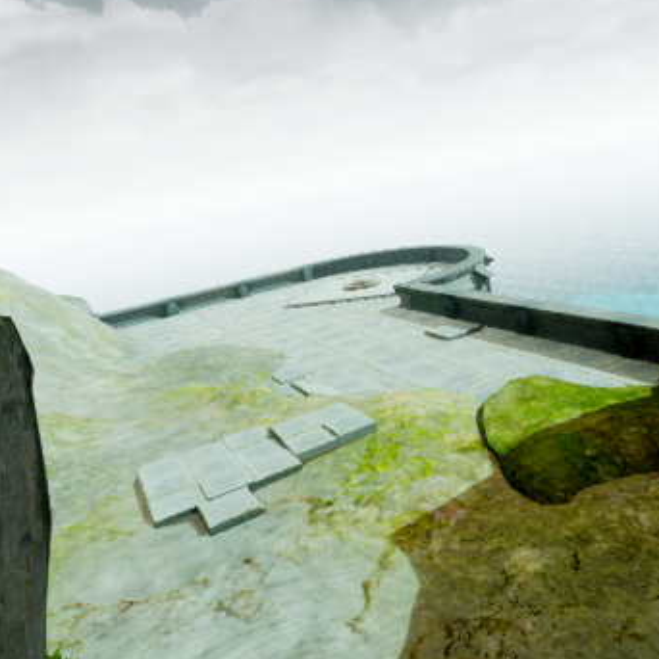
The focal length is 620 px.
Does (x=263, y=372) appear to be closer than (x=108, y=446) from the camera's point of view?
No

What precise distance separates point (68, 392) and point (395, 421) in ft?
32.7

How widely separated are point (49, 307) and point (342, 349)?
12482 millimetres

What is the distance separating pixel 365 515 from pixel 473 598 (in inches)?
93.8

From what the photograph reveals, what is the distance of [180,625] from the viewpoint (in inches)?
324

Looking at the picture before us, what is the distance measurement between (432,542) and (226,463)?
15.4 feet

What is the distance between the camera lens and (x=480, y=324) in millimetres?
19640

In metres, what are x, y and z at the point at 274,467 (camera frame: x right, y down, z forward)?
(-0.85, 2.21, 11.19)

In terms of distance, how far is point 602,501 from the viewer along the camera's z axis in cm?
826

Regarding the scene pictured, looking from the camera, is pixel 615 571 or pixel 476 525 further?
pixel 476 525

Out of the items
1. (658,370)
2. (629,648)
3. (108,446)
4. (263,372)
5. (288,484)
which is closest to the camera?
(629,648)

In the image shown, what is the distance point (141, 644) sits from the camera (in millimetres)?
8123

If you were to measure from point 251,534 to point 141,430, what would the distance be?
6.11m

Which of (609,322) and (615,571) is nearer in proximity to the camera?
(615,571)

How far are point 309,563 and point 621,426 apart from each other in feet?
16.4

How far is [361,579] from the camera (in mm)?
8026

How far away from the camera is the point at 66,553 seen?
10.3 m

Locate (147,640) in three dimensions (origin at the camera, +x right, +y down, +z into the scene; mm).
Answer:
(-2013, 3455, 8148)

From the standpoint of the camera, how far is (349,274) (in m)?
34.7

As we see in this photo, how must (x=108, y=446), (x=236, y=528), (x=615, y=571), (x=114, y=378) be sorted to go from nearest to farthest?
(x=615, y=571), (x=236, y=528), (x=108, y=446), (x=114, y=378)

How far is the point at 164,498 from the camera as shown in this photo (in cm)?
1106

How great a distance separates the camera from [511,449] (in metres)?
9.57

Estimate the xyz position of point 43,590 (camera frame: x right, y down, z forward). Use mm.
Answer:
(-1086, 972, 2763)
